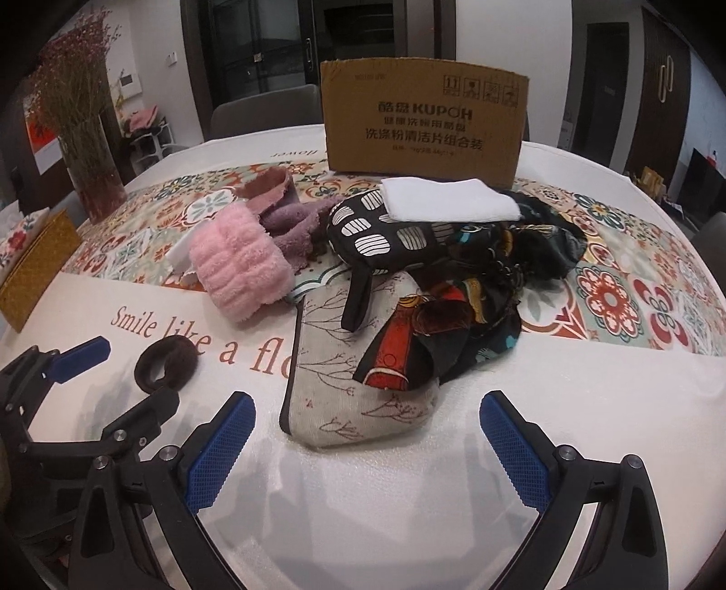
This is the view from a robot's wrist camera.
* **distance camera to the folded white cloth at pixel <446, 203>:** 6.1 in
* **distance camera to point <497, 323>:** 5.9 in
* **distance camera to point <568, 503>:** 1.7 in
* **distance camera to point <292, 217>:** 8.8 in
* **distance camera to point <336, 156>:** 12.0 in
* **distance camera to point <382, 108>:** 9.7 in
